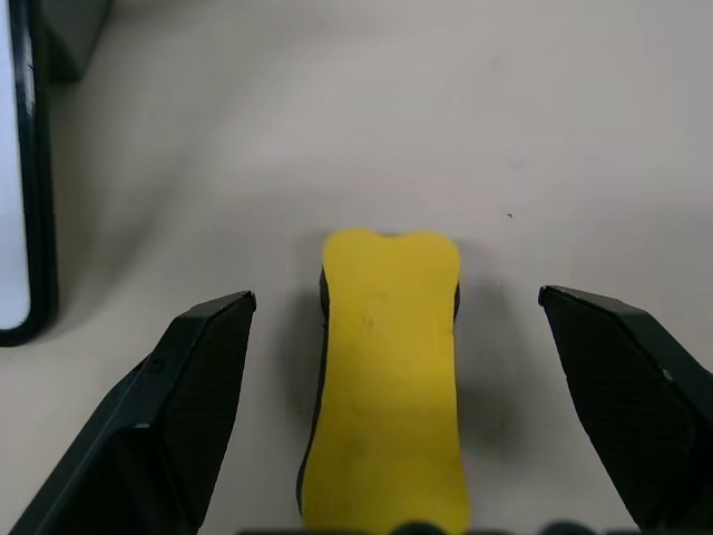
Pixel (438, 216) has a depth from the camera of 14.0 centimetres.
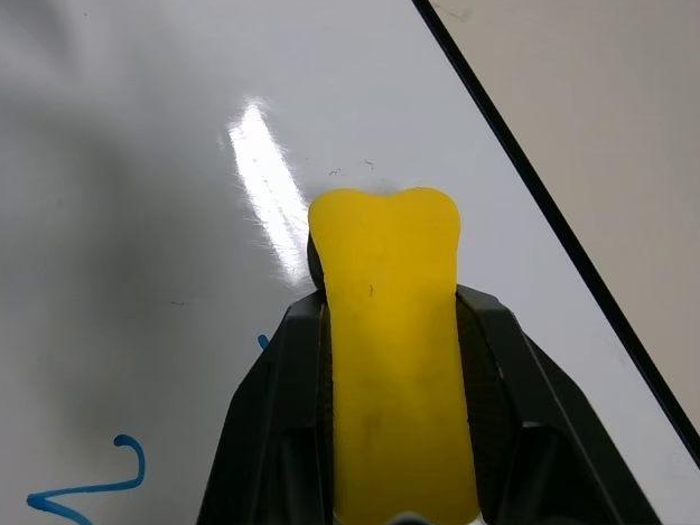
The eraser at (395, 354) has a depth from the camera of 8.4 centimetres.
